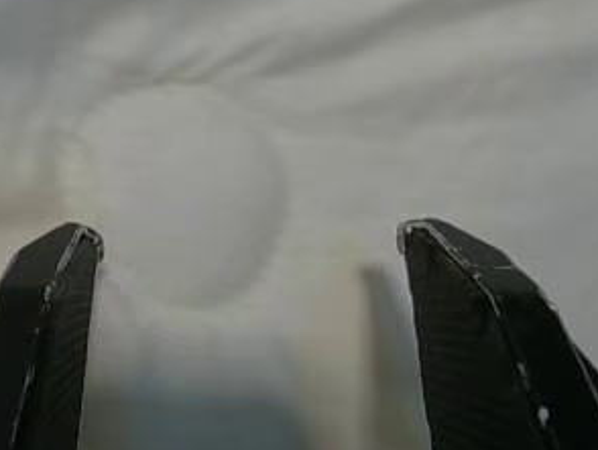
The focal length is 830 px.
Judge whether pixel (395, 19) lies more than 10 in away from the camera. No.
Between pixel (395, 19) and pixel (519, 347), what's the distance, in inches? Pixel (519, 347) lies at a distance from pixel (395, 19) of about 4 in.
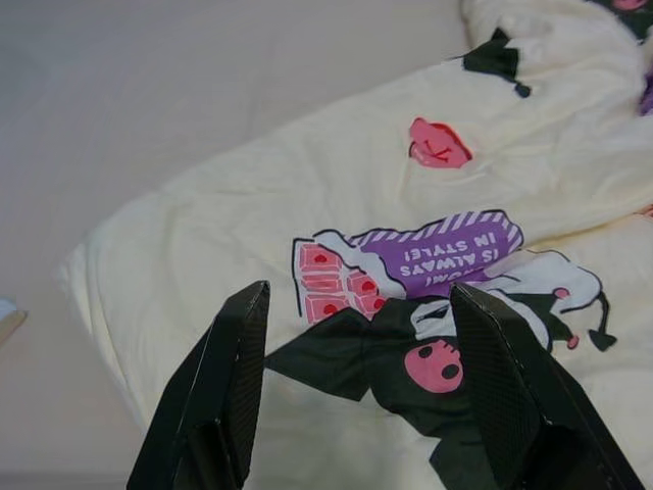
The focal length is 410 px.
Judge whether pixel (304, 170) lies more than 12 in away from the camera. Yes.
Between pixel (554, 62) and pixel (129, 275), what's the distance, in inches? Pixel (129, 275) lies at a distance from pixel (554, 62) of about 19 in.
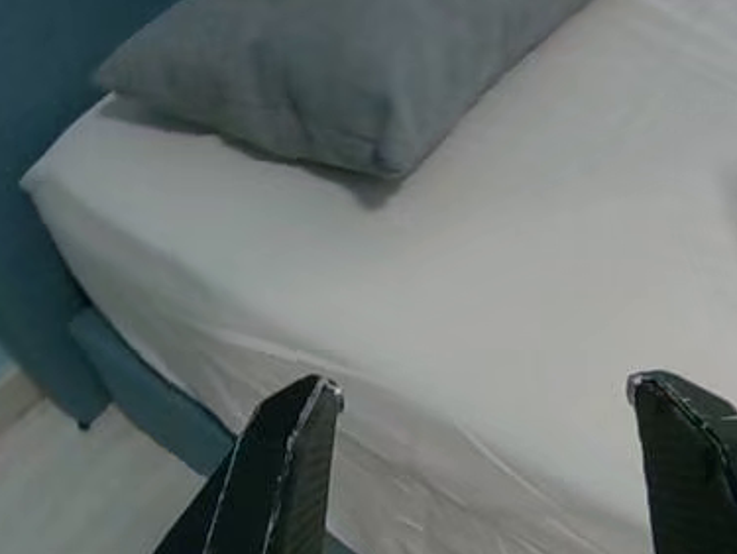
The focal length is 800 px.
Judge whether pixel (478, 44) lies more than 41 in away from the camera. No.
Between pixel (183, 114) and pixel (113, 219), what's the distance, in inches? Pixel (113, 219) lies at a distance from pixel (183, 114) of about 4 in.
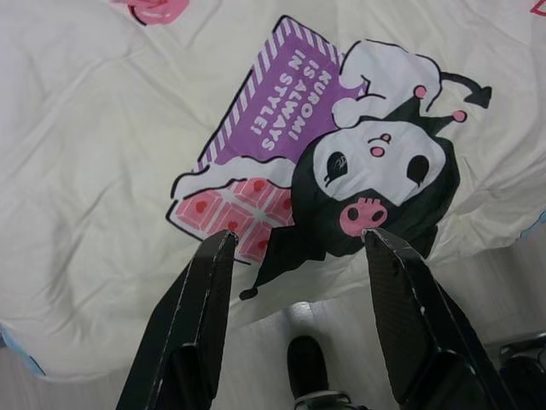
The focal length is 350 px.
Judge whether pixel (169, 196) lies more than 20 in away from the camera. No.
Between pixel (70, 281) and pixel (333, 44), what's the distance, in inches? Pixel (333, 44) lies at a distance from pixel (70, 281) of about 10 in.
